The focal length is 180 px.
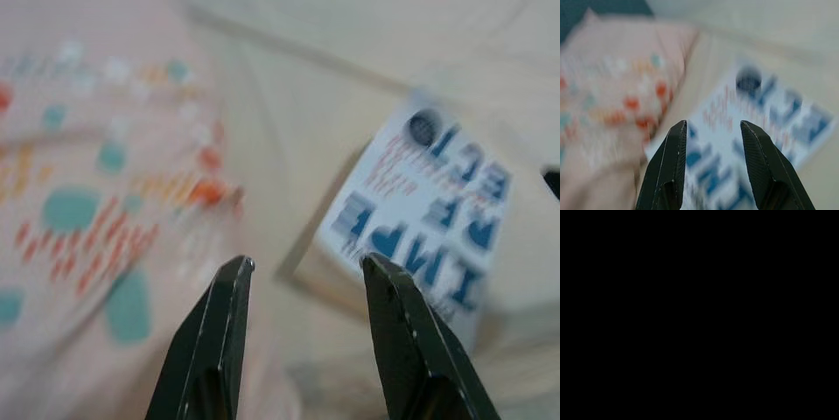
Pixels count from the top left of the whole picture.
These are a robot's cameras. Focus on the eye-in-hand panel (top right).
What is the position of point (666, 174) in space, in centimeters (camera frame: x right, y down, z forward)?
(-1.3, 2.7, 6.9)

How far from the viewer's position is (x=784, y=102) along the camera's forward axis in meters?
0.224

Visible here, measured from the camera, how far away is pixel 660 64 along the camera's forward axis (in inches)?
16.40

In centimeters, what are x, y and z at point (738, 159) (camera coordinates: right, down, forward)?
(4.7, 6.6, 21.3)

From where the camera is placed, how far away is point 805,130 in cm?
20.6

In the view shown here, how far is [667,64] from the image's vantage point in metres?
0.427

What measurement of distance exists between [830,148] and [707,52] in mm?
372

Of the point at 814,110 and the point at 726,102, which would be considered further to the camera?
the point at 726,102

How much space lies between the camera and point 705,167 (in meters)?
0.221

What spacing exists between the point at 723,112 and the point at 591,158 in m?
0.201

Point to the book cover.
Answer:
(756, 113)

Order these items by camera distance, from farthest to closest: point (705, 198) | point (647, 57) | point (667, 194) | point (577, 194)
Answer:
1. point (647, 57)
2. point (577, 194)
3. point (705, 198)
4. point (667, 194)

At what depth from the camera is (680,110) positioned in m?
0.364

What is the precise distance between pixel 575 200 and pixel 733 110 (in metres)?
0.242

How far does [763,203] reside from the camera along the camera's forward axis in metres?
0.077

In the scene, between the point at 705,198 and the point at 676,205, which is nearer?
the point at 676,205

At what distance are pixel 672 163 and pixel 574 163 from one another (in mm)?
251

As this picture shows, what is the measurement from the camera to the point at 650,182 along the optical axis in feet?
0.219
